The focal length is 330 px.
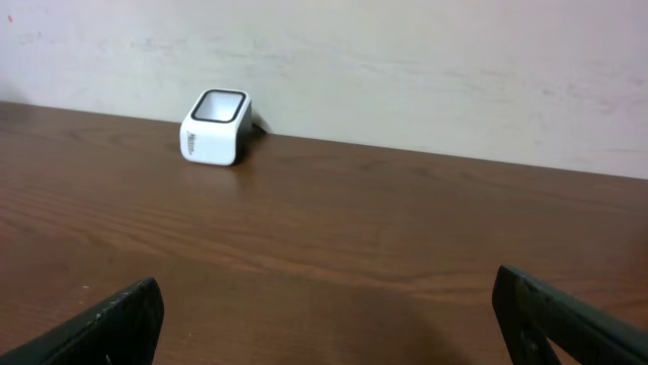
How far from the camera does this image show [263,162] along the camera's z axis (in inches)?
20.36

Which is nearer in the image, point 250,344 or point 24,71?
point 250,344

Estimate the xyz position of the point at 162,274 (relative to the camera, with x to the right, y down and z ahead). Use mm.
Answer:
(-151, 89, 311)

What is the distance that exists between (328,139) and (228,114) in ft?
0.615

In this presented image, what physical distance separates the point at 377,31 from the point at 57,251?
0.495 metres

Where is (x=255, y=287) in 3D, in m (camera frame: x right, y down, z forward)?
(-0.061, 0.098, 0.304)

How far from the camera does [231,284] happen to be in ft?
1.005

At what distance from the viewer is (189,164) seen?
19.53 inches

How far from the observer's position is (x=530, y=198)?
1.551 ft

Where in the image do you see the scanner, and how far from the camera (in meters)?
(215, 126), 0.474 meters

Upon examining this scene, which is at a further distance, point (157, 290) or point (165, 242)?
point (165, 242)

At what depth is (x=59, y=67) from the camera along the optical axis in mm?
628

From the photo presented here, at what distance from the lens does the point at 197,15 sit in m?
0.538

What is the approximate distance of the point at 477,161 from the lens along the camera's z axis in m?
0.566

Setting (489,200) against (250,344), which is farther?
(489,200)

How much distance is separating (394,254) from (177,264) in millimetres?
223

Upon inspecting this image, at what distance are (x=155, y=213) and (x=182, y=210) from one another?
3.1 cm

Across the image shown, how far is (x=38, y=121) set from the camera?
59.9 centimetres
